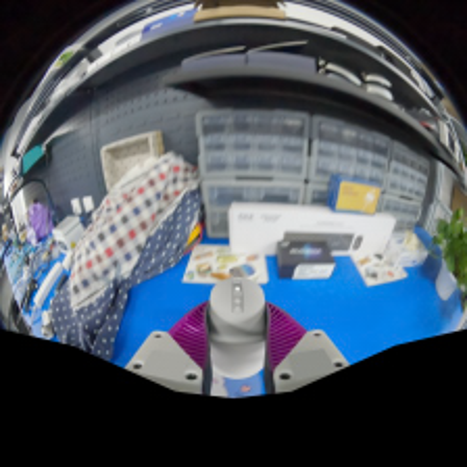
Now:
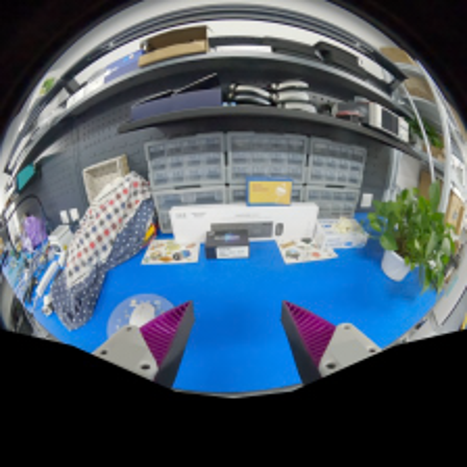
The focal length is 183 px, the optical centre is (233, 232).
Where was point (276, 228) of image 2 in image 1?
[355, 241]
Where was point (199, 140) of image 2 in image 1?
[277, 118]
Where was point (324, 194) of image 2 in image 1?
[395, 206]
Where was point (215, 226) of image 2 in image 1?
[290, 234]
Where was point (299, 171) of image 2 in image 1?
[381, 177]
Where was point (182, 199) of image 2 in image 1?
[244, 194]
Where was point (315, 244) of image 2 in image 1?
[388, 262]
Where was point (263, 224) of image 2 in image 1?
[344, 235]
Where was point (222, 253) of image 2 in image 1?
[301, 272]
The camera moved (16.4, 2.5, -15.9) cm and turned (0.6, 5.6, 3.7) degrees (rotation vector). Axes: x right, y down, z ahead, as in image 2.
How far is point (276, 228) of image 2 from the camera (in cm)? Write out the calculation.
Same point in image 1: (355, 241)
Lens distortion: too large to triangulate
Depth by eye ≈ 64.5 cm
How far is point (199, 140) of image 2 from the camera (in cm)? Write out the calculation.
Same point in image 1: (277, 118)
Lens distortion: too large to triangulate
Depth by eye ≈ 53.7 cm
